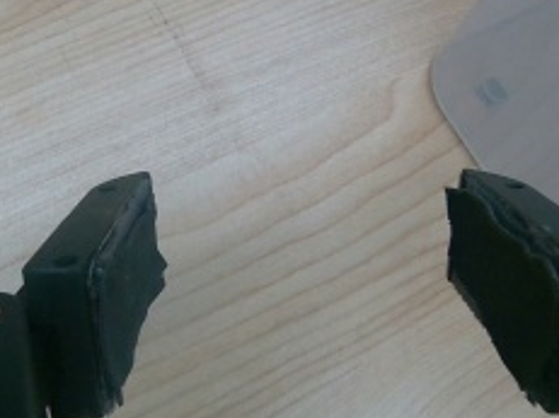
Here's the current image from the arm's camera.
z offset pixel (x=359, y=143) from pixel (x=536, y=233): 116 mm.
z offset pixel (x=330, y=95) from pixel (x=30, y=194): 34 mm.
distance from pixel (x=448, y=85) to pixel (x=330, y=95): 45 mm.
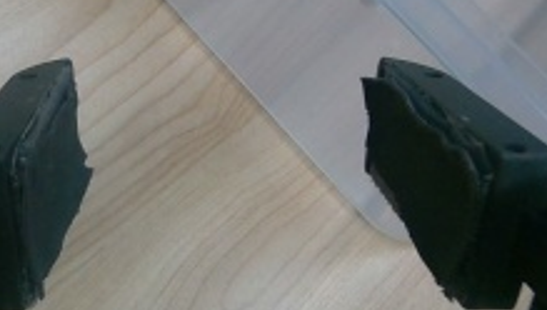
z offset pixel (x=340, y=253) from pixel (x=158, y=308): 32 mm.
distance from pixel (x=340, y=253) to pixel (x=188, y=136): 73 mm.
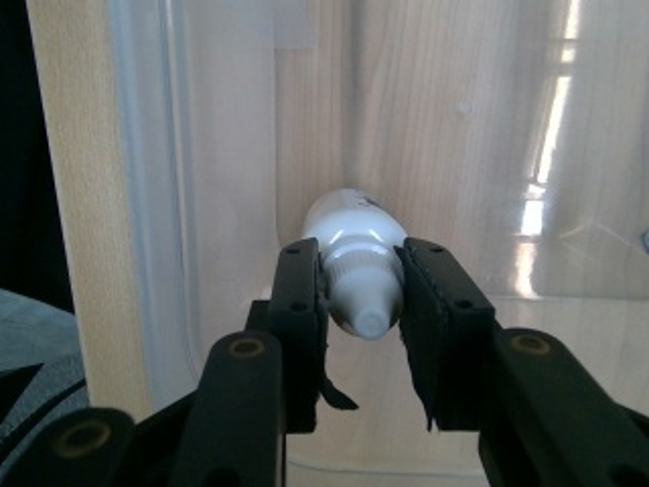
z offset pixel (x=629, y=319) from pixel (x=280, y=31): 25 mm.
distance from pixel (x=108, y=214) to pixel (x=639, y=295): 214 mm.
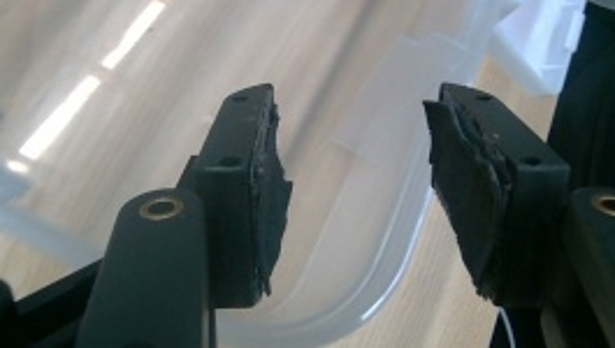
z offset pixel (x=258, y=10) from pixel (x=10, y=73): 34 mm.
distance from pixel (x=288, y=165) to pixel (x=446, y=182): 134 mm.
